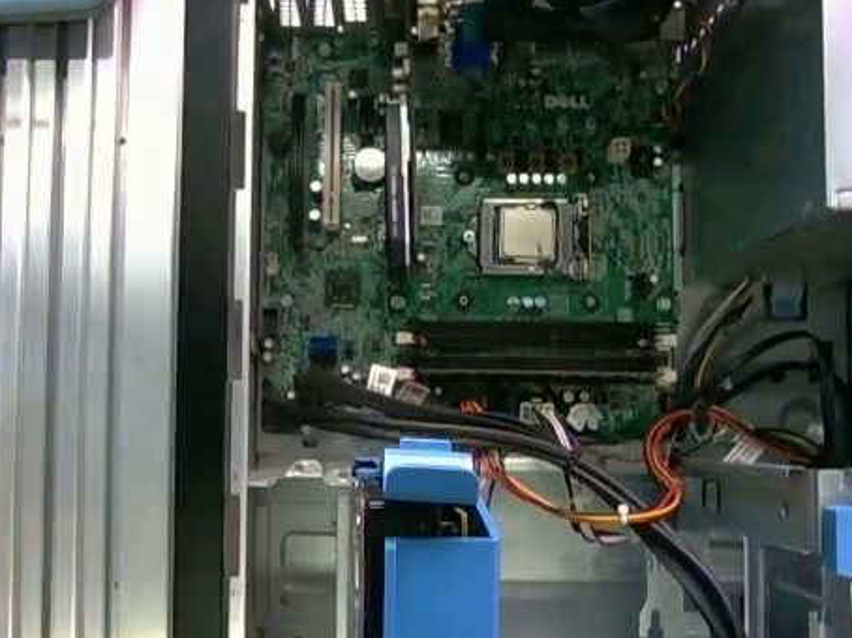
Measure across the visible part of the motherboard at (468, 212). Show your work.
True size ≈ 22.0 cm
Opposite edges: (467, 399), (471, 3)
Apparent size = sqrt((471 - 467)^2 + (399 - 3)^2) = 396 px
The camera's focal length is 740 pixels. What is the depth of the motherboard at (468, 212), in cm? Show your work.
Depth = focal length * true size / apparent size = 740 * 22.0 / 396 = 41.1 cm
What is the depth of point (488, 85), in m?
0.44
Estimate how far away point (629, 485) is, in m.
0.44
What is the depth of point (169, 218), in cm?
46.4
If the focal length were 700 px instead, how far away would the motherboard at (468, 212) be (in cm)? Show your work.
Depth = focal length * true size / apparent size = 700 * 22.0 / 396 = 38.9 cm
